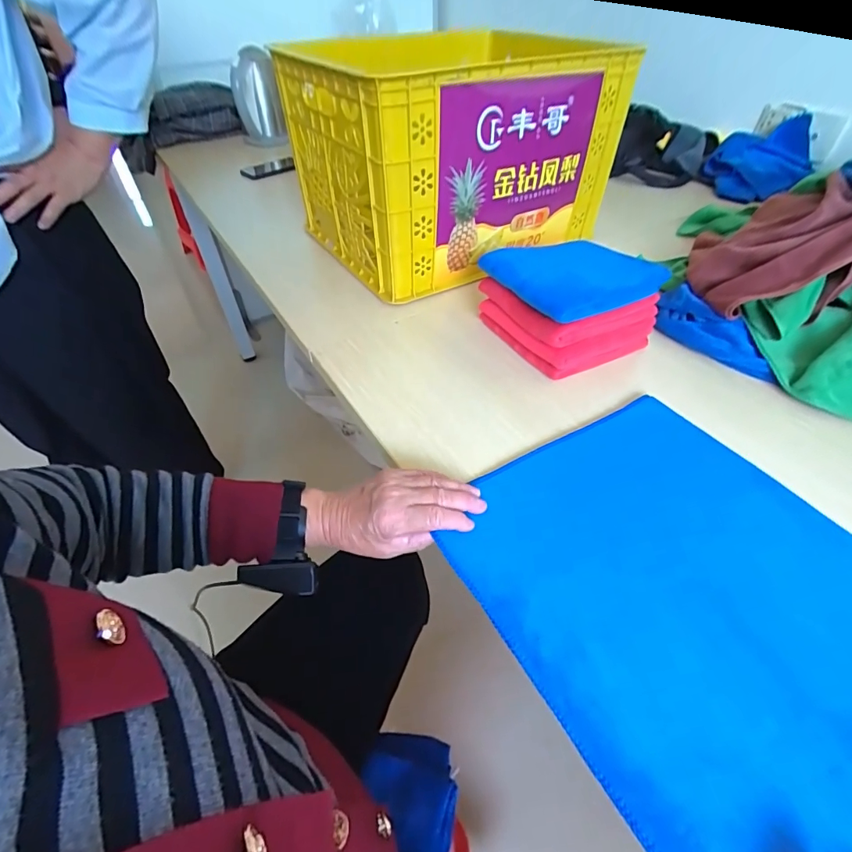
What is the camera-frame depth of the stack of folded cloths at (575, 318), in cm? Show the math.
Opposite edges: (479, 310), (657, 310)
True size across the line of sight ≈ 23.9 cm
Size in the image = 657 − 479 = 178 px
Focal length ≈ 440 px
Depth = focal length × true size / size in the image = 440 × 23.9 / 178 = 59.1 cm
